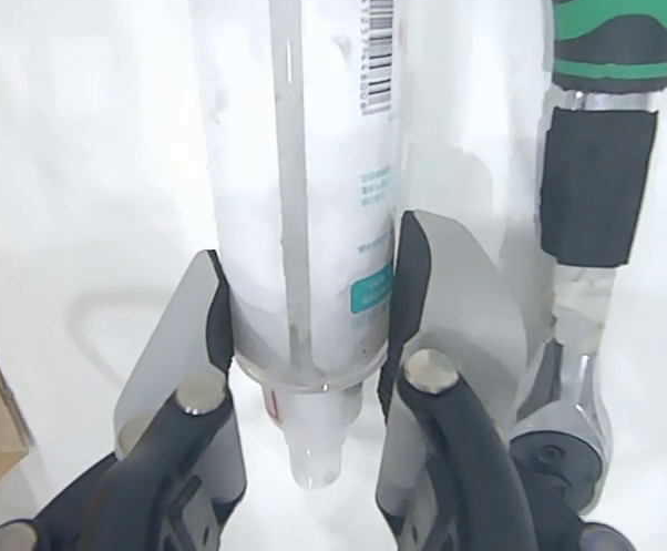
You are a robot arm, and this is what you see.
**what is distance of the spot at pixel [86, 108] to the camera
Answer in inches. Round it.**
Approx. 6 inches

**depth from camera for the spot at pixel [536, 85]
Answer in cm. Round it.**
Approx. 12 centimeters

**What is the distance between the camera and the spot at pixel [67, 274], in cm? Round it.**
Approx. 19 centimeters

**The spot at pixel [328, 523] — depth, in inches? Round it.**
Approx. 8 inches

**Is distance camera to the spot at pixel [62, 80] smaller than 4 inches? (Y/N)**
N

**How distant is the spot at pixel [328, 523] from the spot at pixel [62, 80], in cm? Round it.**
Approx. 18 centimeters

